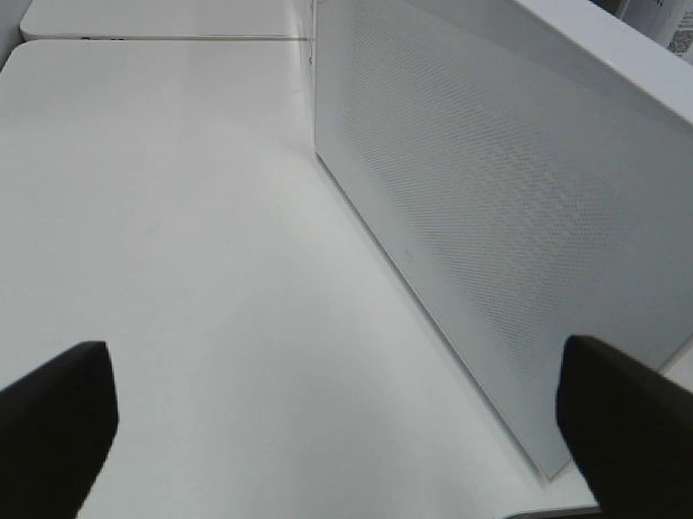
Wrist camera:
The point at (x=262, y=512) — depth? A rough figure will do.
36 centimeters

camera to the point at (x=543, y=28) distance pls
A rough figure will do.
25 centimeters

In this photo, does the point at (x=111, y=63) lie less than 30 centimeters from the point the shot was taken from? (Y/N)
N

What's the range from the camera to the point at (x=212, y=55)? A rough figure will do.
71 centimeters

Has the point at (x=536, y=46) got more than 40 centimeters of space between it and the camera? (Y/N)
N

